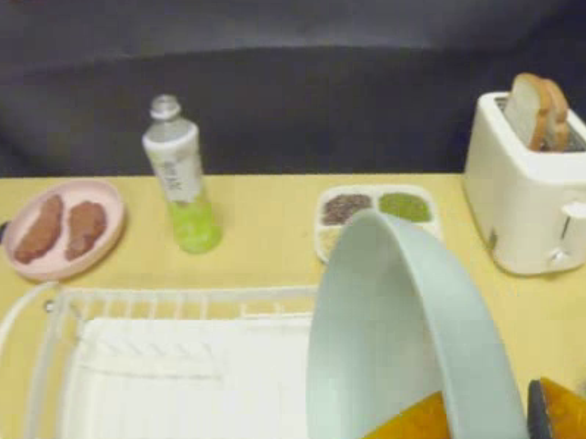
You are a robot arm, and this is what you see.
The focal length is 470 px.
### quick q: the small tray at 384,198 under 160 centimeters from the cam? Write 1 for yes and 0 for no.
1

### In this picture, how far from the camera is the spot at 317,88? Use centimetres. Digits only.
73.7

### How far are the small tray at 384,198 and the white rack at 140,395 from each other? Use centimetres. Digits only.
45.8

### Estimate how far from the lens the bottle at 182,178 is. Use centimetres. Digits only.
55.5

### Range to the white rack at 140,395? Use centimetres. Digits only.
43.4

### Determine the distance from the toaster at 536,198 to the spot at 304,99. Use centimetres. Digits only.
43.4

